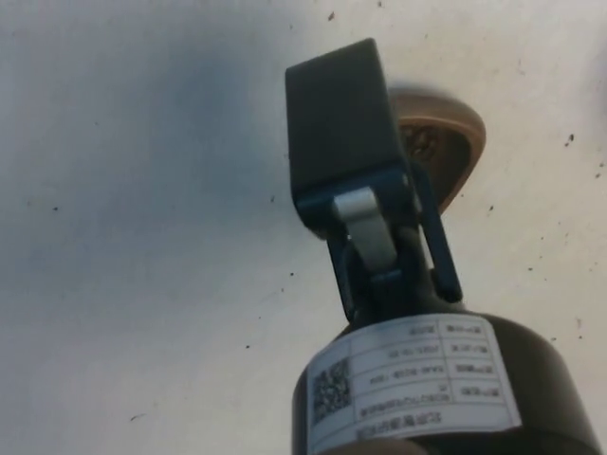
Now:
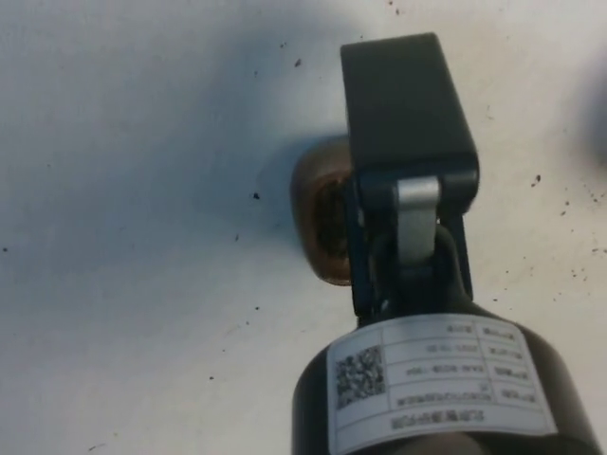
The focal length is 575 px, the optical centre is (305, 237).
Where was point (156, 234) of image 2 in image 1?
[195, 196]
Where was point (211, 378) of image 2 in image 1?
[249, 347]
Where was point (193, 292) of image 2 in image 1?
[231, 256]
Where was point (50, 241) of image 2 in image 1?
[97, 202]
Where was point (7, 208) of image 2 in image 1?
[57, 168]
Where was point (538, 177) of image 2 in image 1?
[571, 137]
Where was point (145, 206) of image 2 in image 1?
[185, 167]
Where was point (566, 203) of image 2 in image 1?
[600, 165]
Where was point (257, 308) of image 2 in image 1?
[292, 274]
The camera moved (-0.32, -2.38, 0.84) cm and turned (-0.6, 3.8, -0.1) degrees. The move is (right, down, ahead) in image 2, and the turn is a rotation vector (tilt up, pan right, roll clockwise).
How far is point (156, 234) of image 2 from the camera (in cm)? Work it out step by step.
Match in image 1: (195, 196)
Lens distortion: small
Without the rotation = (195, 196) rotated by (0.6, -3.8, 0.1) degrees = (155, 189)
Shift in y = 189 - 234 = -45 px
Pixels from centre = 189 - 237 = -48 px
Depth = (focal length × move down - pixels from centre × move ahead) / shift = (575 × (-2.38) - (-48) × 0.84) / (-45) = (-1368.5 - (-40.32)) / (-45) = -1328.18 / (-45) = 29.5 cm
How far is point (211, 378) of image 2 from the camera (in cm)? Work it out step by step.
Match in image 1: (249, 347)
Lens distortion: small
Without the rotation = (249, 347) rotated by (0.6, -3.8, 0.1) degrees = (210, 342)
Shift in y = 342 - 378 = -36 px
Pixels from centre = 342 - 237 = 105 px
Depth = (focal length × move down - pixels from centre × move ahead) / shift = (575 × (-2.38) - 105 × 0.84) / (-36) = (-1368.5 - 88.2) / (-36) = -1456.7 / (-36) = 40.5 cm
